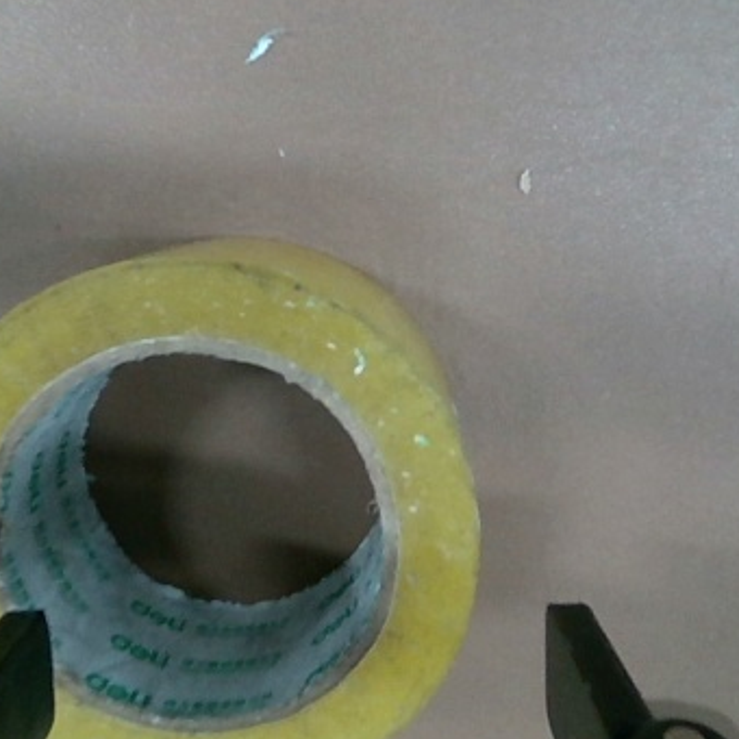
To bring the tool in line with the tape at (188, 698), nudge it left.
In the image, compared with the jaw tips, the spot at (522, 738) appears lower.
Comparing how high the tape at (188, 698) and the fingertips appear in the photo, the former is lower.
